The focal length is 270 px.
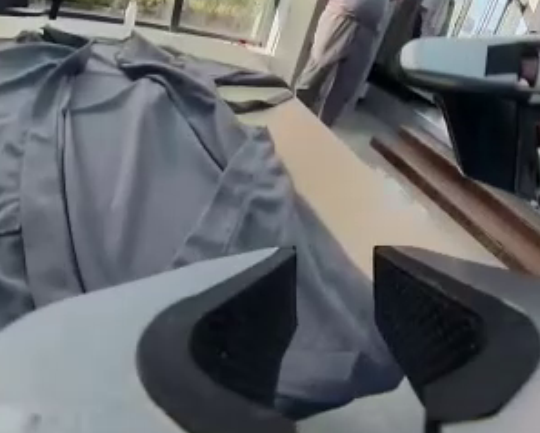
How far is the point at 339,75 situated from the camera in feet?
4.942

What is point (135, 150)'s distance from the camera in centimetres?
33.7

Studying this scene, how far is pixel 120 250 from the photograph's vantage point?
0.265 metres

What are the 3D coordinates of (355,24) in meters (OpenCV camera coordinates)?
(0.459, -1.059, 1.217)

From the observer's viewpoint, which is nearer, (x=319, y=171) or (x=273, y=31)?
(x=319, y=171)

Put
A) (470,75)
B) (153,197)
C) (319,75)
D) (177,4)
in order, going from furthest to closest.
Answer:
(177,4)
(319,75)
(153,197)
(470,75)

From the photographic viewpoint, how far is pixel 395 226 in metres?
0.390

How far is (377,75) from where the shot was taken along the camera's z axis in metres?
2.593

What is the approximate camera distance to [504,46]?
0.099 metres

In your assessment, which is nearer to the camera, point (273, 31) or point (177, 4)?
point (177, 4)

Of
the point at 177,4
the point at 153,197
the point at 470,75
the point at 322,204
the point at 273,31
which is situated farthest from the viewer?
the point at 273,31

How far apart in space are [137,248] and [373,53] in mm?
1727

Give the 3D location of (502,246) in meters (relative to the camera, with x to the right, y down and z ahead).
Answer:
(1.376, 0.294, 1.376)

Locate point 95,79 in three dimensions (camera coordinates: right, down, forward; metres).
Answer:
(-0.344, -0.228, 0.448)

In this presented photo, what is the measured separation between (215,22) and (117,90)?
2302 mm

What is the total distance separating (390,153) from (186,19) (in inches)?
85.49

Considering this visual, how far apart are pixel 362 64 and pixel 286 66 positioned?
82.5 cm

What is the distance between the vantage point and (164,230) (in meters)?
0.290

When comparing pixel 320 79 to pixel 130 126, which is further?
pixel 320 79

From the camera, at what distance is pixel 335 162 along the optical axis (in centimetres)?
46.7

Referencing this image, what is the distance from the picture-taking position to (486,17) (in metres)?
3.042

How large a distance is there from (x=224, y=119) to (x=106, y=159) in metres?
0.180

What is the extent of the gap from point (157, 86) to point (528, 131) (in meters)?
0.525
